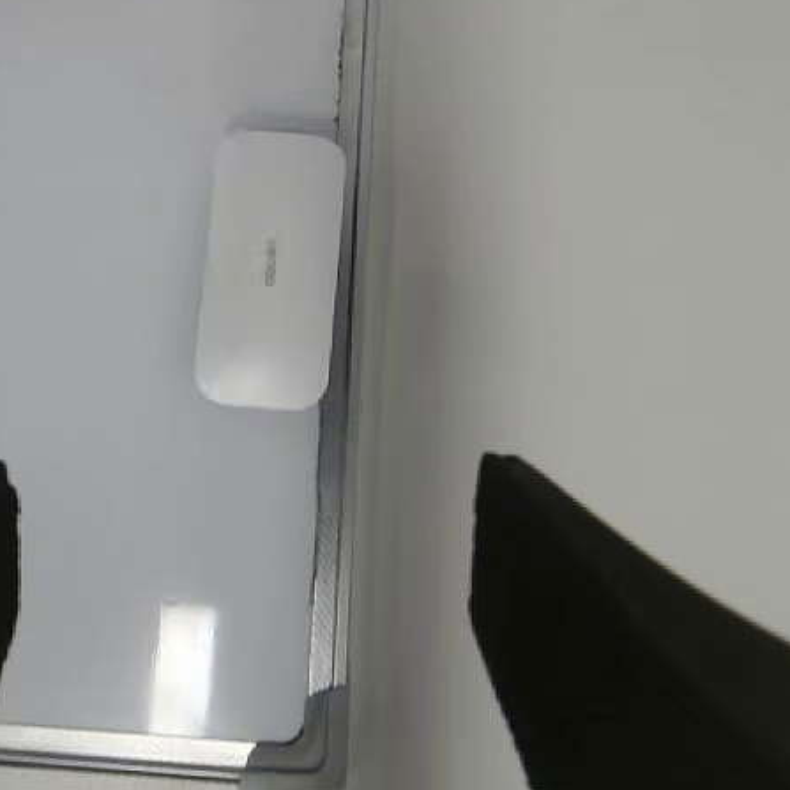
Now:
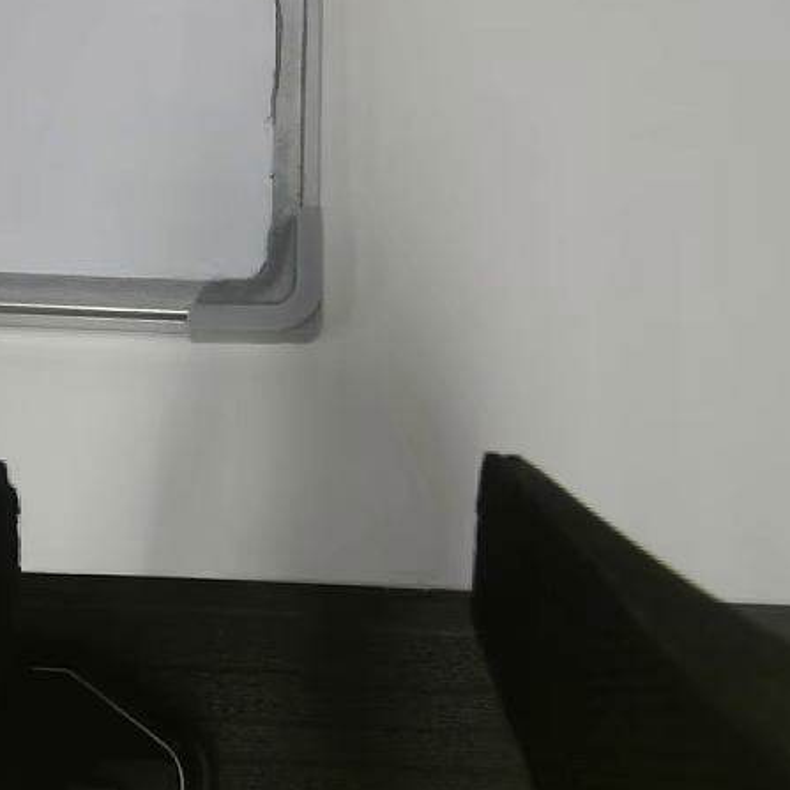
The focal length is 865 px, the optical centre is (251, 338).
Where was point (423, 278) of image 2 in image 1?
[425, 737]
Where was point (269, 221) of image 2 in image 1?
[306, 692]
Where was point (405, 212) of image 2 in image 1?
[414, 678]
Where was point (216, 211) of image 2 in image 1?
[264, 678]
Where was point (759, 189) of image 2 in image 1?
hidden
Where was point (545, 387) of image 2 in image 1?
out of view
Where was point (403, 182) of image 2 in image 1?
[414, 650]
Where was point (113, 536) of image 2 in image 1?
out of view
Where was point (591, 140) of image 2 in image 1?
hidden
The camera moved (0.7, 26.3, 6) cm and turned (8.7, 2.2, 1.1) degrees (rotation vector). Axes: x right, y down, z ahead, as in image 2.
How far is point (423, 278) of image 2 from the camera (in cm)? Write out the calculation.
Match in image 1: (425, 737)
Lens distortion: small
Without the rotation = (425, 737) rotated by (-8.7, -2.2, -1.1) degrees = (414, 902)
Shift in y = 902 − 278 = 624 px
Pixels from centre = 902 − 338 = 564 px
Depth = (focal length × move down − pixels from centre × move ahead) / shift = (865 × 26.3 − 564 × 6) / 624 = (22749.5 − 3384) / 624 = 19365.5 / 624 = 31.0 cm
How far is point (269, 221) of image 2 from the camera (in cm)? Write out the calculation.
Match in image 1: (306, 692)
Lens distortion: small
Without the rotation = (306, 692) rotated by (-8.7, -2.2, -1.1) degrees = (284, 855)
Shift in y = 855 − 221 = 634 px
Pixels from centre = 855 − 338 = 517 px
Depth = (focal length × move down − pixels from centre × move ahead) / shift = (865 × 26.3 − 517 × 6) / 634 = (22749.5 − 3102) / 634 = 19647.5 / 634 = 31.0 cm
